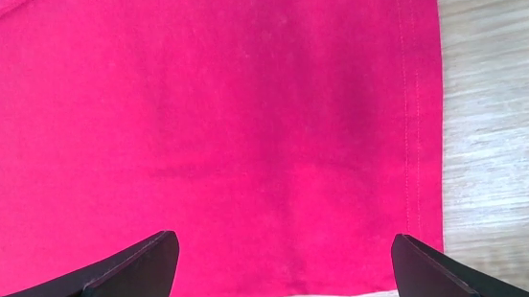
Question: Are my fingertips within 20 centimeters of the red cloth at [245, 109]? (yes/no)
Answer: yes

